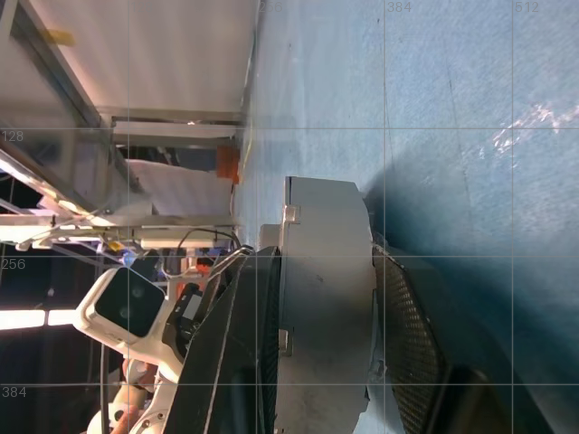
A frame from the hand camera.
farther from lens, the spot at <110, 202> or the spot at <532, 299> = spot at <110, 202>
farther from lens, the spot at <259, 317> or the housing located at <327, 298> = housing located at <327, 298>
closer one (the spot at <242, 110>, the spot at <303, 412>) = spot at <303, 412>
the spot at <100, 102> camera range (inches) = 34.3
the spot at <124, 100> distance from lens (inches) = 34.1
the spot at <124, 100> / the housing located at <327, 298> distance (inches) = 36.5
